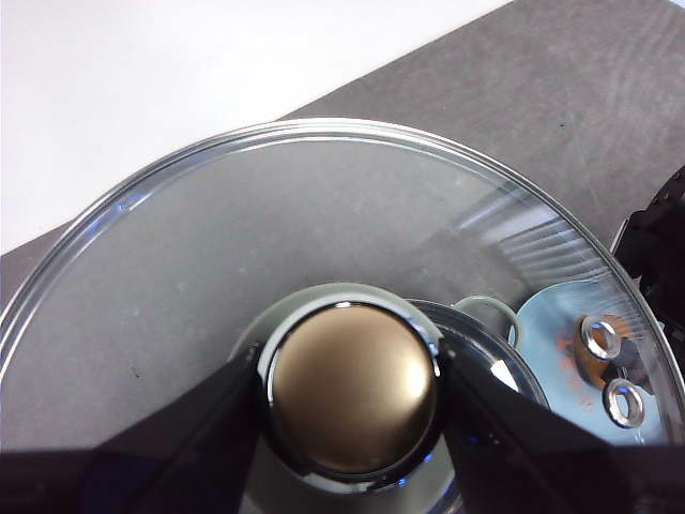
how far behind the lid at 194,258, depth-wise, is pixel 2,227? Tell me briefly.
Roughly 0.135 metres.

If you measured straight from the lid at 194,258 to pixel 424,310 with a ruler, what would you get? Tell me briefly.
Best guess: 0.358 metres.

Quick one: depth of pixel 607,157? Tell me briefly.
Close to 0.700 metres.

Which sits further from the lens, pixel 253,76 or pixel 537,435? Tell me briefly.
Pixel 253,76 is deeper.

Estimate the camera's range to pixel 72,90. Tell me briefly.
Looks like 0.597 metres.

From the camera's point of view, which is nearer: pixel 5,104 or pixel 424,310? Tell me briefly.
Pixel 424,310 is in front.

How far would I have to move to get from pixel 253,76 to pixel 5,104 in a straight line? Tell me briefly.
Best guess: 0.310 metres.

